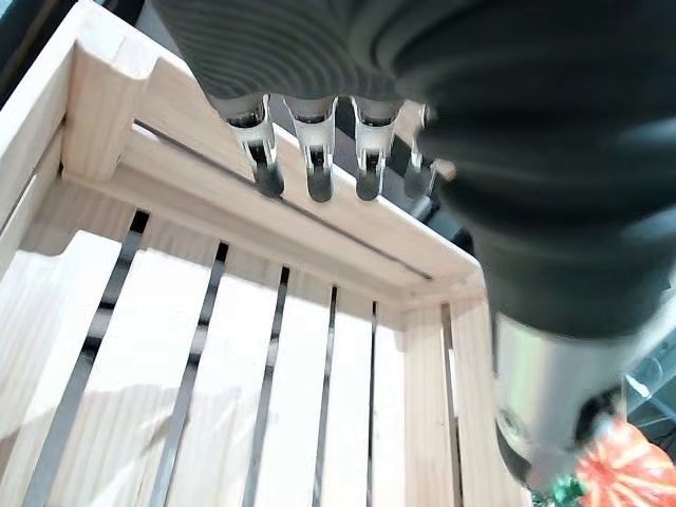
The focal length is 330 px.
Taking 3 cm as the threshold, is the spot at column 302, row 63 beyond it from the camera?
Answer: yes
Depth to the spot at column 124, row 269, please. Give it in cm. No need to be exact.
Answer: 29
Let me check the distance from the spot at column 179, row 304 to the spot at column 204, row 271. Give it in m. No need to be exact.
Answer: 0.04
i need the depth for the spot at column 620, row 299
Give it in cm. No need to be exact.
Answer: 7
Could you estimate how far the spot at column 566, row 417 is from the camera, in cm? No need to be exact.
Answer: 10
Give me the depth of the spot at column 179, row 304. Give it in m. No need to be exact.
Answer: 0.31
